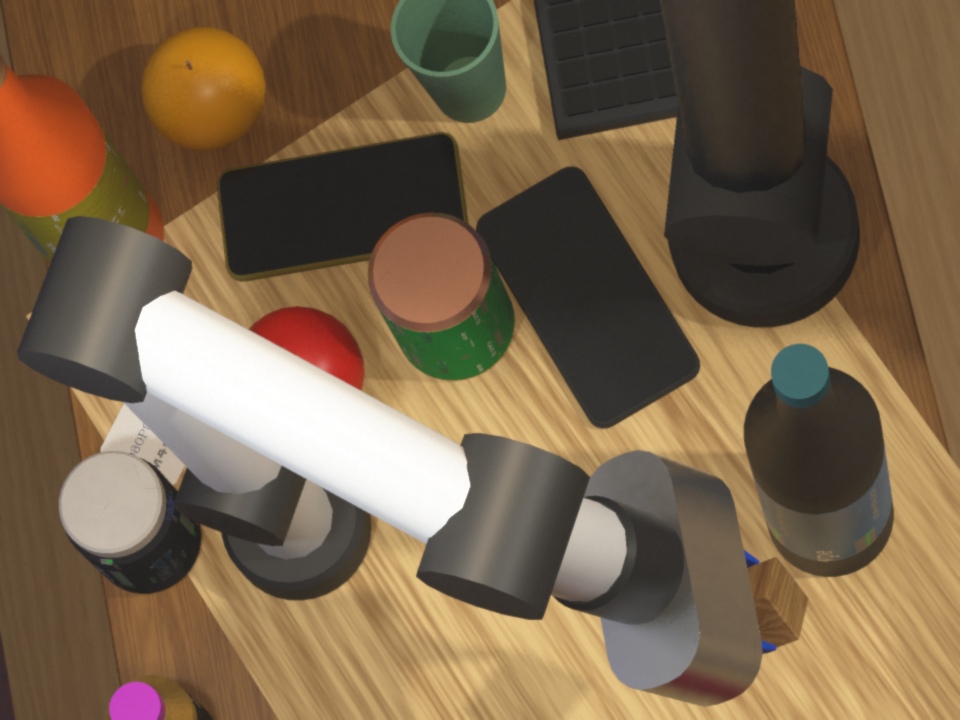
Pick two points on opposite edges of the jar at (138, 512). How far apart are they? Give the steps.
Real size ~ 6.7 cm
Opposite edges: (90, 562), (169, 482)
Apparent size = sqrt((169 - 90)**2 + (562 - 482)**2) = 112 px
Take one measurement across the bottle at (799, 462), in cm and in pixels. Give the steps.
Real size ~ 7.3 cm
Opposite edges: (752, 471), (884, 448)
Apparent size = sqrt((884 - 752)**2 + (471 - 448)**2) = 134 px
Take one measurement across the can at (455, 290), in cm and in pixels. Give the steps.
Real size ~ 7.2 cm
Opposite edges: (387, 324), (496, 270)
Apparent size = sqrt((496 - 387)**2 + (324 - 270)**2) = 122 px
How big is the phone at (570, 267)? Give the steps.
Real size ~ 15.9 cm
Opposite edges: (524, 191), (652, 402)
Apparent size = sqrt((652 - 524)**2 + (402 - 191)**2) = 247 px
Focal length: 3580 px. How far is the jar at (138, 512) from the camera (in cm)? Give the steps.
Distance = focal length * real size / apparent size = 3580 * 6.7 / 112 = 214.2 cm
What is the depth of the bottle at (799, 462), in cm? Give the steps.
Distance = focal length * real size / apparent size = 3580 * 7.3 / 134 = 195.0 cm
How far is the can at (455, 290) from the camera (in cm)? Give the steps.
Distance = focal length * real size / apparent size = 3580 * 7.2 / 122 = 211.3 cm
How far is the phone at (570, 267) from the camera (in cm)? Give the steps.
Distance = focal length * real size / apparent size = 3580 * 15.9 / 247 = 230.5 cm
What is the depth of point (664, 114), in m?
2.220
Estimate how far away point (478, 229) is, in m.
2.218
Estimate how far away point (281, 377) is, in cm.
174.9
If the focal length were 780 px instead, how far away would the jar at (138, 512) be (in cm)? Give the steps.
Distance = focal length * real size / apparent size = 780 * 6.7 / 112 = 46.7 cm
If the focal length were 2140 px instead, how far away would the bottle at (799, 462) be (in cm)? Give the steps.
Distance = focal length * real size / apparent size = 2140 * 7.3 / 134 = 116.6 cm
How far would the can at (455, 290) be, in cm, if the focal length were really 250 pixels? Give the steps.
Distance = focal length * real size / apparent size = 250 * 7.2 / 122 = 14.8 cm
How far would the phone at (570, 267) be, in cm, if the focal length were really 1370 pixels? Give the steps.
Distance = focal length * real size / apparent size = 1370 * 15.9 / 247 = 88.2 cm
